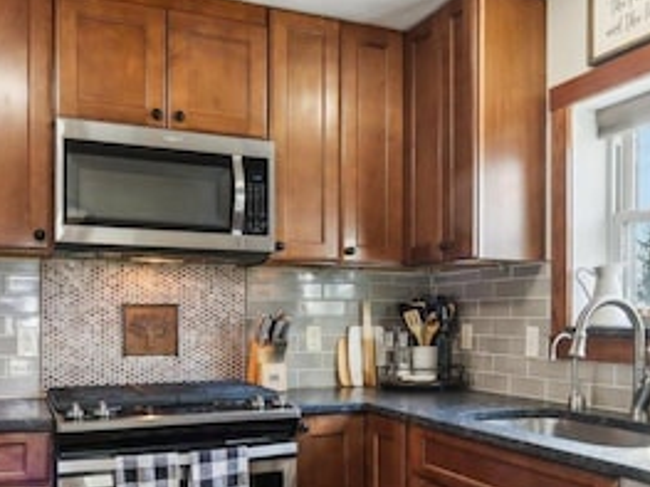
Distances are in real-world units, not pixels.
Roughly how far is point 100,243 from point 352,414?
3.41 feet

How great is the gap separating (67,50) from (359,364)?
162 cm

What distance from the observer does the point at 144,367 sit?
10.0 ft

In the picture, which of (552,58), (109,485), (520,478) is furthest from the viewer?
(552,58)

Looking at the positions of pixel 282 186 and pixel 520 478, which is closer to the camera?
pixel 520 478

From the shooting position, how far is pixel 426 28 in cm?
314

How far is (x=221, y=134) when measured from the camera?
2947 mm

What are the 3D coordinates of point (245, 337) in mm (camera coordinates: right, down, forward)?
(-318, 391, 3214)

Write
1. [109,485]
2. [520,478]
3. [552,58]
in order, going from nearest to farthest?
[520,478], [109,485], [552,58]

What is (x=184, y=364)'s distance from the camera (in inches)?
123

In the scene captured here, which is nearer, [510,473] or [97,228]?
[510,473]

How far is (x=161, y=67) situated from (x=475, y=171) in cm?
117

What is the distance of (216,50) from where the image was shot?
9.78ft

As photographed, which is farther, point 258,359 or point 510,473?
point 258,359

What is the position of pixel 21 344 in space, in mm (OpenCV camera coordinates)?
(-1098, 376, 2910)

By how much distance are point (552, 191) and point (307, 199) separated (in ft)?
3.03

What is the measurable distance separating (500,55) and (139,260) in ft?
5.04

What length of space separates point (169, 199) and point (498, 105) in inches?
47.1

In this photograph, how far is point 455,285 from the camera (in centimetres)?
334

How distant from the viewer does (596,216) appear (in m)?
2.70

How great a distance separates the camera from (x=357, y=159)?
3166 mm

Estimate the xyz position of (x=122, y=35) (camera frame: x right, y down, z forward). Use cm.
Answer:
(-69, -71, 286)

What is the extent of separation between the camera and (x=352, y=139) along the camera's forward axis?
10.4 feet
